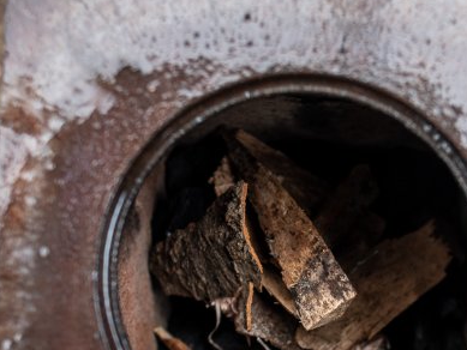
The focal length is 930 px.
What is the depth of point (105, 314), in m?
0.463
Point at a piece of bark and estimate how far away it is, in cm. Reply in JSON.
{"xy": [294, 246], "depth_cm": 52.0}
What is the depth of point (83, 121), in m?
0.458
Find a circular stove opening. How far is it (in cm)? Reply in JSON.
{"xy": [397, 211], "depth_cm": 61.9}
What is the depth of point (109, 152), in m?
0.458
